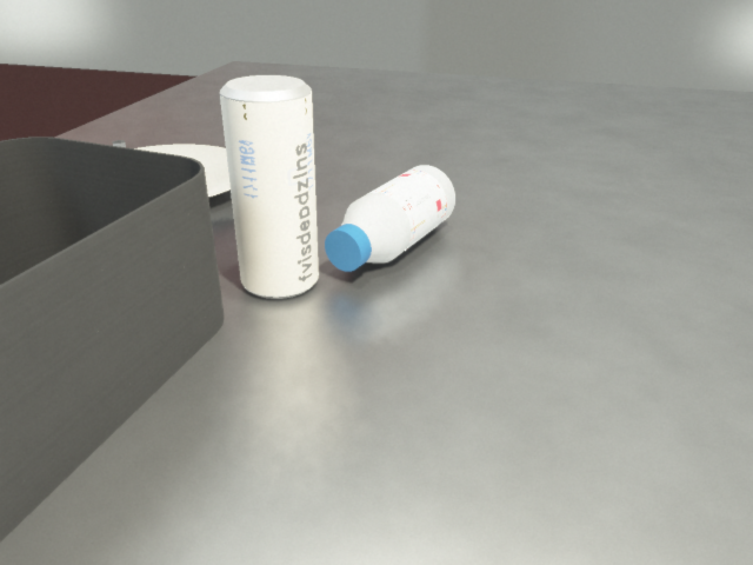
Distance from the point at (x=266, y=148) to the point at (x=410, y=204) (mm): 126 mm
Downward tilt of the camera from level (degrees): 30°
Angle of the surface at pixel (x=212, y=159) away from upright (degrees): 69°
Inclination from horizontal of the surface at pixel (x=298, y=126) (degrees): 90°
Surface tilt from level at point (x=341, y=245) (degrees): 90°
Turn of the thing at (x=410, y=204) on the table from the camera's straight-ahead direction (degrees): 32°
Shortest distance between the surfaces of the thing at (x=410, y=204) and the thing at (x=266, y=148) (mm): 5 mm
